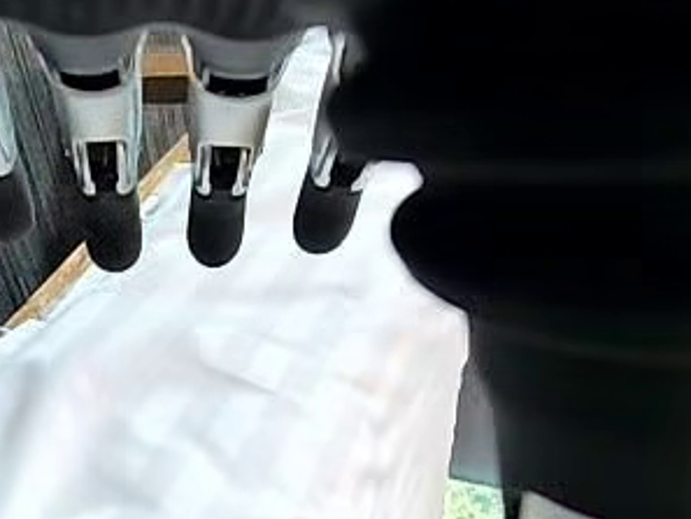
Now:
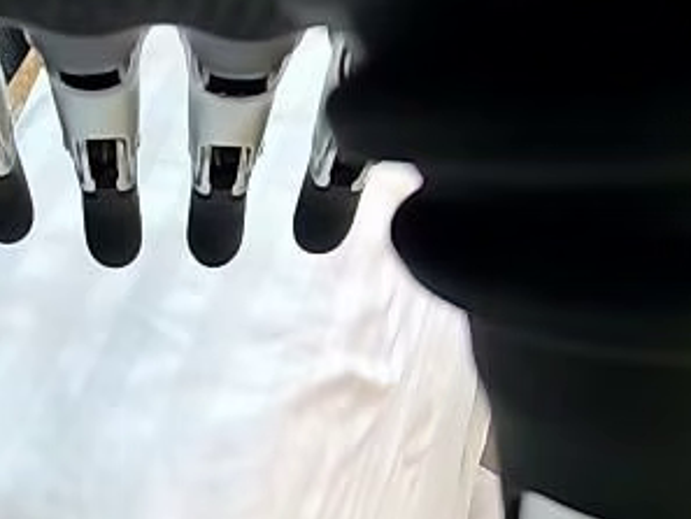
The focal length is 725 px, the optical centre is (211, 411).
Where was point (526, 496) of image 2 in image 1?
on the gripper
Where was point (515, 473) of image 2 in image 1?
on the gripper
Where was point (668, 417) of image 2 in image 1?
on the gripper
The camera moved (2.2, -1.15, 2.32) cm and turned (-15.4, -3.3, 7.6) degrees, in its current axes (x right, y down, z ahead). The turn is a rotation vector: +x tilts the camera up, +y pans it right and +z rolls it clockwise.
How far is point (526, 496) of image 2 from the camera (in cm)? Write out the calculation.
Same point in image 1: it moves with the camera, so can't triangulate
Estimated depth: about 7.2 cm
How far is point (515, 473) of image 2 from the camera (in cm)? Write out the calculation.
Same point in image 1: it moves with the camera, so can't triangulate
Estimated depth: about 7.2 cm
